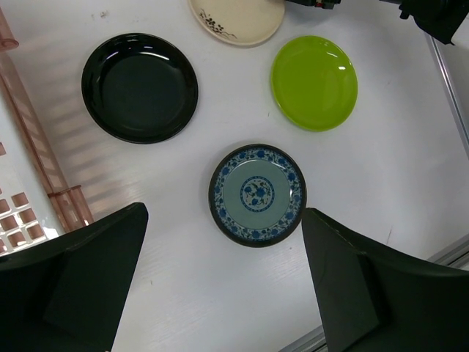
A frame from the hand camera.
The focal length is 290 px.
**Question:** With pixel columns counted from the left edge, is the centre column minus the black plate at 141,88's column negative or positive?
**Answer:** Positive

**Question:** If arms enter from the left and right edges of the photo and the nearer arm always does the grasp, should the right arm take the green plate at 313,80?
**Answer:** Yes

